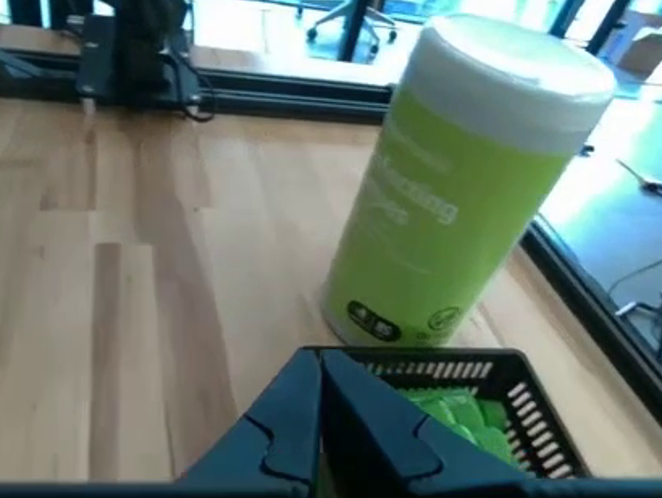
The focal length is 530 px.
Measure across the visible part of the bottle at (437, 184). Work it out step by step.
Real span ≈ 9.4 cm
Opposite edges: (373, 155), (525, 224)
Span in the image = √((525 - 373)² + (224 - 155)²) = 167 px
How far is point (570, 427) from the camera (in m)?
0.38
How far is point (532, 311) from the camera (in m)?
0.46
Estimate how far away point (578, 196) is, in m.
2.43
